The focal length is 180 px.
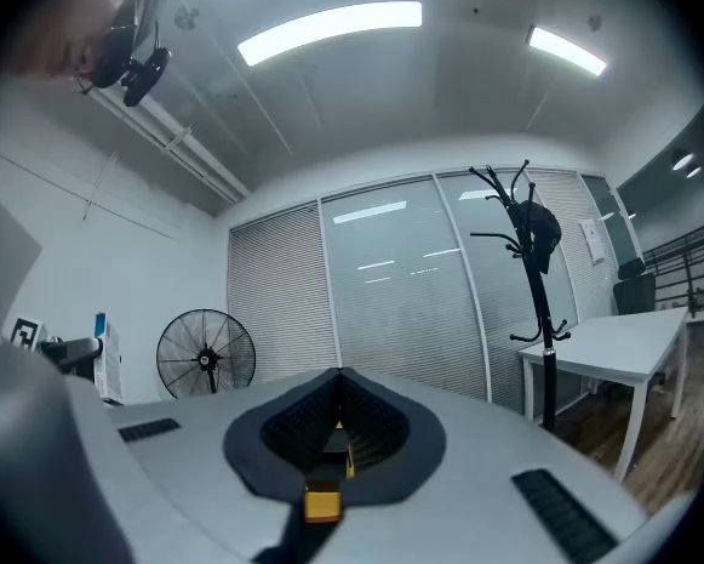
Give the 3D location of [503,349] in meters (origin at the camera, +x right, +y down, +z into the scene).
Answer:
(1.147, 0.508, 1.119)

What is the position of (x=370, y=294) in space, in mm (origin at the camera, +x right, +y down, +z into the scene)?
(139, 93, 1394)

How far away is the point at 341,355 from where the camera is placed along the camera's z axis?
134.0 centimetres

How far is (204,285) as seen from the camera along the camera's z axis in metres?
1.52

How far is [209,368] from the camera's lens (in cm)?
109.8

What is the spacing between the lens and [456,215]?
1.38m

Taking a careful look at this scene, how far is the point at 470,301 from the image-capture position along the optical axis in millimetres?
1250

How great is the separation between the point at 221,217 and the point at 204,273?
741mm

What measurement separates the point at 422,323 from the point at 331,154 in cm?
185.3

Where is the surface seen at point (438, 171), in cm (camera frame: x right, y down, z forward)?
(79.8, -101.2, 145.9)

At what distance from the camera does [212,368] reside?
1.12 m

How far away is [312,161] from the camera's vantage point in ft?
5.67

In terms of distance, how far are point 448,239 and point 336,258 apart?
0.93 meters

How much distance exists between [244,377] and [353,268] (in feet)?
4.08

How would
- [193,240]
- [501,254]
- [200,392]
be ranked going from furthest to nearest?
[193,240] > [501,254] > [200,392]

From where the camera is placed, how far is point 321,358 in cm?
136.3

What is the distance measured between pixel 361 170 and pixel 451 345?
1.70m

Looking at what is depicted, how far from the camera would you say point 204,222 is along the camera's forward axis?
5.499 ft

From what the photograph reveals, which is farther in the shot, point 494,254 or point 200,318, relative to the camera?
point 494,254

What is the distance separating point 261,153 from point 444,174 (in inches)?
85.30

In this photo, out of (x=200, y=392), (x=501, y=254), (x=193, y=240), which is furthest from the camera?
(x=193, y=240)

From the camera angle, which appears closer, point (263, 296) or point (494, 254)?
point (494, 254)

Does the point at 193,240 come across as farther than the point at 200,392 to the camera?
Yes
